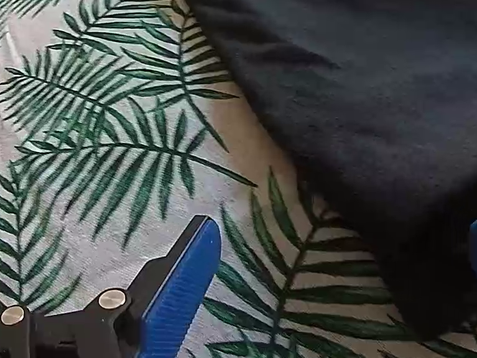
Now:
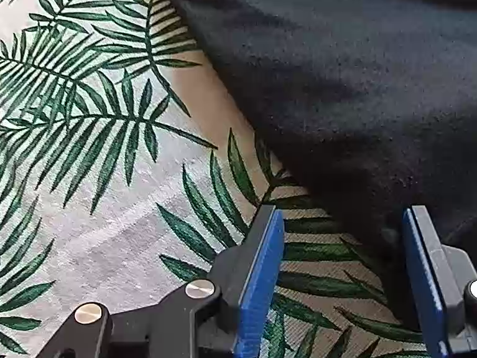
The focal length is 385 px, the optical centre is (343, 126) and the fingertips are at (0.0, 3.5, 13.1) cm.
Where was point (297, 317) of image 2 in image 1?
out of view
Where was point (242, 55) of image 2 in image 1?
[279, 89]
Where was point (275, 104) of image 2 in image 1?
[318, 144]
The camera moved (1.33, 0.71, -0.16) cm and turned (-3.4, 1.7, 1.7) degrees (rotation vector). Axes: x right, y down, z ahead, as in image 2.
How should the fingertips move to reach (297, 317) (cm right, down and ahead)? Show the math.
Same point in image 1: out of view, so can't triangulate
Estimated depth ≈ 11.7 cm
Right of the camera ≈ -1.5 cm
Down from the camera ≈ 6.4 cm
From the fingertips = (right, down, depth) - fingertips = (-1.5, 6.4, 11.7) - (0.0, 3.5, 13.1) = (-1.5, 2.9, -1.4) cm
Would closing now pinch that exact spot? no
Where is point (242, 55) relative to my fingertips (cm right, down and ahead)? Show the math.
Same point in image 1: (279, 89)
Lens distortion: too large to triangulate
Estimated depth ≈ 16.9 cm
Right of the camera ≈ -4.6 cm
Down from the camera ≈ -3.2 cm
From the fingertips = (right, down, depth) - fingertips = (-4.6, -3.2, 16.9) - (0.0, 3.5, 13.1) = (-4.6, -6.7, 3.8) cm
Would closing now pinch that exact spot? no
